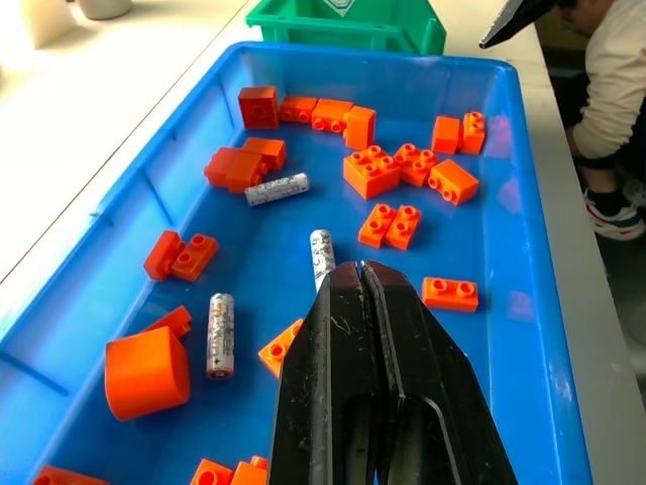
> what depth is point (595, 94) at
Report lengths in metres.
0.809 m.
> What's the distance between point (214, 112) and point (76, 451) in metres?
0.233 m.
> Which has the larger depth value, point (599, 254) or point (214, 112)?
Point (214, 112).
> Given point (458, 98) and point (144, 155), return the one farther from the camera.
Point (458, 98).
> Give the depth of point (76, 451) relative to the camera. Report lengths in metres.
0.183 m.
> How far does the camera sit from point (623, 382) in metres?
0.199 m.
> Find the real distance, not the image one, between point (595, 94) and point (599, 254). Report lengths in metres.
0.750 m.
> If I drew a straight line from point (458, 98) to point (144, 155), how long would it be in metres?
0.241 m.
